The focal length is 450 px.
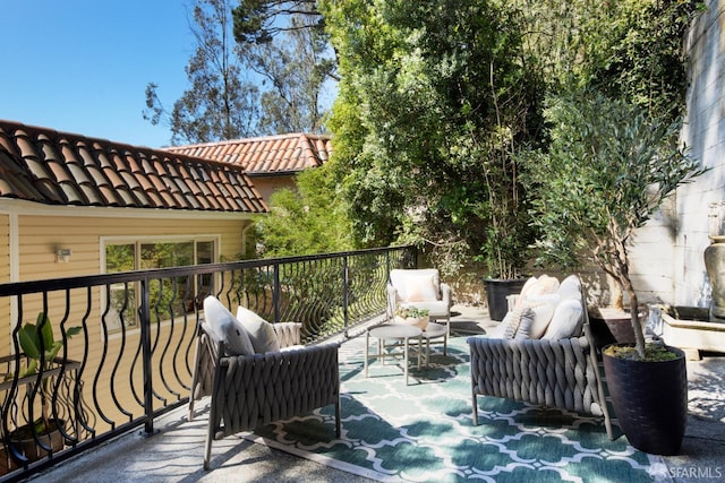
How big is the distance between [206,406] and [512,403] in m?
2.24

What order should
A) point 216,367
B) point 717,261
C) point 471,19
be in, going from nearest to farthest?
point 216,367, point 717,261, point 471,19

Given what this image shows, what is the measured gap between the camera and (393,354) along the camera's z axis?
13.9ft

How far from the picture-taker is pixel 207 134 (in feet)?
64.9

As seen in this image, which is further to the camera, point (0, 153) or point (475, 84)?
point (475, 84)

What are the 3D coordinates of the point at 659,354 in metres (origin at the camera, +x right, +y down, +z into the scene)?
(1.67, 0.63, 2.54)

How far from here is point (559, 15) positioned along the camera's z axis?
6406mm

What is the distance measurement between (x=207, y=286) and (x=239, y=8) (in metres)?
10.6

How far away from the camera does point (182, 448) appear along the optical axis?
8.84 ft

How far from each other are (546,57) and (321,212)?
436cm

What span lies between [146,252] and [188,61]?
1471 cm

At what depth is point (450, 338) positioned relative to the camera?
17.7 feet

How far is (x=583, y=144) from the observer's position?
2793 millimetres

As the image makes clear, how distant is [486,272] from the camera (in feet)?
23.8

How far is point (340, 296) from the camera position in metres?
7.14

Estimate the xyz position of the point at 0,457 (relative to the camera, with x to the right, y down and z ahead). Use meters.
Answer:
(-3.23, 1.93, 4.05)

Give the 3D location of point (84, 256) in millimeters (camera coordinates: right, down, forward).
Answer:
(-3945, 209, 6434)

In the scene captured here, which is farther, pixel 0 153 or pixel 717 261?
pixel 0 153

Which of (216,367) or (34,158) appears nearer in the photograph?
(216,367)

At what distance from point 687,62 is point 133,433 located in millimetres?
7090

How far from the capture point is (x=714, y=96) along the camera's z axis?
15.3ft

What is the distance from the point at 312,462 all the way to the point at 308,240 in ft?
19.2

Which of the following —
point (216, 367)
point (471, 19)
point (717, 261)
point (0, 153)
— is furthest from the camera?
point (471, 19)
